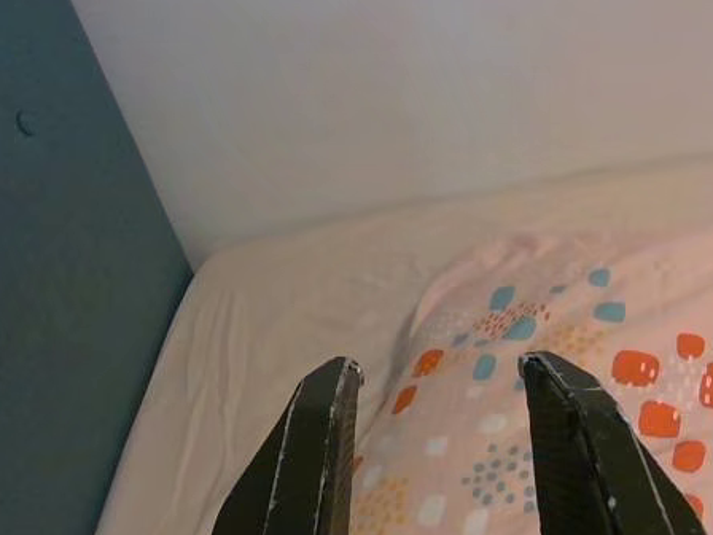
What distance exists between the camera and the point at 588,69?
84.1 centimetres

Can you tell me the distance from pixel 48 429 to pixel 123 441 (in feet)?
0.466

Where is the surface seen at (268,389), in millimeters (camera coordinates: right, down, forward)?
(-106, 148, 757)

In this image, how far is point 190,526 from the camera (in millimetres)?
620

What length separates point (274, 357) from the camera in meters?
0.797

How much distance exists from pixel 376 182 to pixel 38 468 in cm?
57.4

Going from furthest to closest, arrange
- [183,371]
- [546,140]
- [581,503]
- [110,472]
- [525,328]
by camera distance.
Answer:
[546,140] > [183,371] > [110,472] > [525,328] > [581,503]

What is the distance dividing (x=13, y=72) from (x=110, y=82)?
0.780 feet

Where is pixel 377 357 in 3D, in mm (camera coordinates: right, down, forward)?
(25, 110, 757)

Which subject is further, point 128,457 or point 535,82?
point 535,82

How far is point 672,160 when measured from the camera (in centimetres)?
90.7

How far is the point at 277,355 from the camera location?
31.32 inches

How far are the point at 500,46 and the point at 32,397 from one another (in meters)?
0.672

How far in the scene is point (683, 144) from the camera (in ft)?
2.937

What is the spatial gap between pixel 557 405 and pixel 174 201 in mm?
923

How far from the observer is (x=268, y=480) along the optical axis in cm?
7.8

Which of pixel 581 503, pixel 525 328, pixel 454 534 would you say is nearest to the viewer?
pixel 581 503

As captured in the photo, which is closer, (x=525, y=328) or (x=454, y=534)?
(x=454, y=534)

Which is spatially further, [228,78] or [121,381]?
[228,78]

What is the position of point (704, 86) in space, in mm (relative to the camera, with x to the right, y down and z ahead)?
(473, -246, 849)

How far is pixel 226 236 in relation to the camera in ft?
3.297

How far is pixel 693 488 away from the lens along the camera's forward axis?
35.4cm

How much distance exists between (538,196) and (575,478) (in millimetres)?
872
